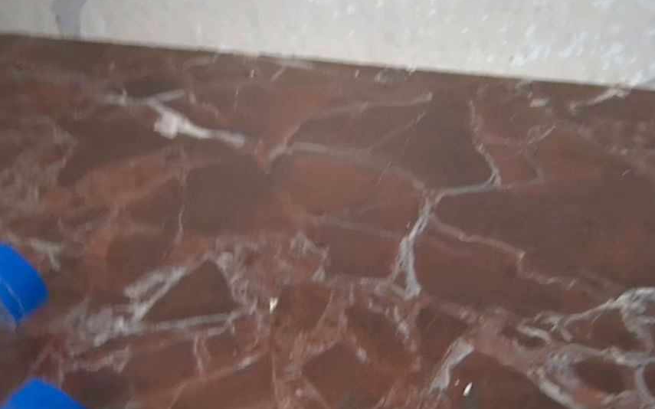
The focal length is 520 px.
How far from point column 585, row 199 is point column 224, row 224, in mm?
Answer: 219
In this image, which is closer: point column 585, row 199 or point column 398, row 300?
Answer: point column 398, row 300
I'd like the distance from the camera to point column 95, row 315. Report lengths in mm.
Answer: 255
